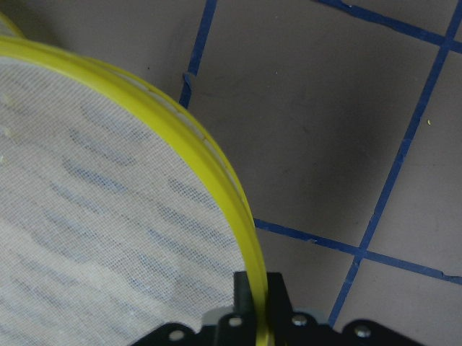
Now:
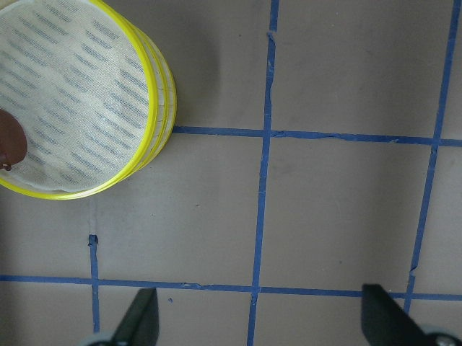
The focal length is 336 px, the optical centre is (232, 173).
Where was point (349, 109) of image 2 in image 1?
[266, 191]
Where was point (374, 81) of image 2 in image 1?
[304, 166]
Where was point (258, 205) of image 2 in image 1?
hidden
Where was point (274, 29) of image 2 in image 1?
[194, 73]
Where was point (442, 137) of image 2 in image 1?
[369, 248]
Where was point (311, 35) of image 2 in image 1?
[239, 92]
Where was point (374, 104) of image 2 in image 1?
[298, 193]
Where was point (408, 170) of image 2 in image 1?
[321, 277]
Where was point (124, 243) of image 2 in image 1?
out of view
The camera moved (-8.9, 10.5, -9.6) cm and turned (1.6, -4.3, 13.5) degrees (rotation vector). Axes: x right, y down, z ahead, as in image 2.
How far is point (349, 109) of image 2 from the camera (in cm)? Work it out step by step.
In image 1: (266, 191)
Lens distortion: small
Without the rotation = (266, 191) rotated by (-1.6, 4.3, -13.5) degrees = (296, 189)
Parallax in y = 189 - 109 = 80 px
Pixels from centre = 189 - 173 = 16 px
Depth = (focal length * move down - pixels from centre * move ahead) / parallax = (336 * 10.5 - 16 * (-9.6)) / 80 = (3528 - (-153.6)) / 80 = 3681.6 / 80 = 46.0 cm
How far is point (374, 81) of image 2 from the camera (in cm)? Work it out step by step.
In image 1: (304, 166)
Lens distortion: small
Without the rotation = (304, 166) rotated by (-1.6, 4.3, -13.5) degrees = (328, 155)
Parallax in y = 155 - 81 = 74 px
Pixels from centre = 155 - 173 = -18 px
Depth = (focal length * move down - pixels from centre * move ahead) / parallax = (336 * 10.5 - (-18) * (-9.6)) / 74 = (3528 - 172.8) / 74 = 3355.2 / 74 = 45.3 cm
